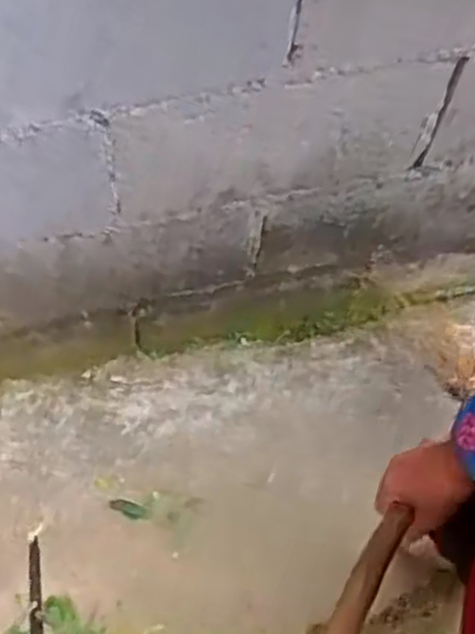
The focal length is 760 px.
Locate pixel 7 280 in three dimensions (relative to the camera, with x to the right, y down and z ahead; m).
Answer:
(-0.313, -0.046, 1.041)

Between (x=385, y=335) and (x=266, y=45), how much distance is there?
2.300 ft

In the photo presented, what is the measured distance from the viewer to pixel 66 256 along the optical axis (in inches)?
40.33

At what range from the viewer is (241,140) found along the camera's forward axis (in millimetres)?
910

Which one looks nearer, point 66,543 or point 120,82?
point 120,82

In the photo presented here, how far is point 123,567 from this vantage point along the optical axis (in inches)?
47.40

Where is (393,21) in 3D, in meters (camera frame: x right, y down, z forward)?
(0.147, -0.274, 0.796)

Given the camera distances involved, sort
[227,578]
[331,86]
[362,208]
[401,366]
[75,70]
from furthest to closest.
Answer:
[401,366] > [227,578] > [362,208] > [331,86] > [75,70]

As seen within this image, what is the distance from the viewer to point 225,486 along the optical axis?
1280 millimetres

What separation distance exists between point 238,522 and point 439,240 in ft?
1.81

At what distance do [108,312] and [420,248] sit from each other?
1.615 ft

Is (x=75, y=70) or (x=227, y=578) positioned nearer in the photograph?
(x=75, y=70)

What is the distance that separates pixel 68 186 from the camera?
0.90 meters

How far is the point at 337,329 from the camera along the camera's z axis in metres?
1.37

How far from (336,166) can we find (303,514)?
58.6cm

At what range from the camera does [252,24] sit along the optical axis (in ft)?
2.48

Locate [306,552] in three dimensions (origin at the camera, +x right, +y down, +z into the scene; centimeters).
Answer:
(11.6, 39.5, 123.7)

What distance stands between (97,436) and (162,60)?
69.8cm

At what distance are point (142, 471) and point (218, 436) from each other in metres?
0.15

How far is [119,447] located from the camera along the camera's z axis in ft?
4.22

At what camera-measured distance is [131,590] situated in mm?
1189

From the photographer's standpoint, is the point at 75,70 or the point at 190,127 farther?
the point at 190,127

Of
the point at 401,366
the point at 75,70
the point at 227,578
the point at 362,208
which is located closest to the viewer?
the point at 75,70
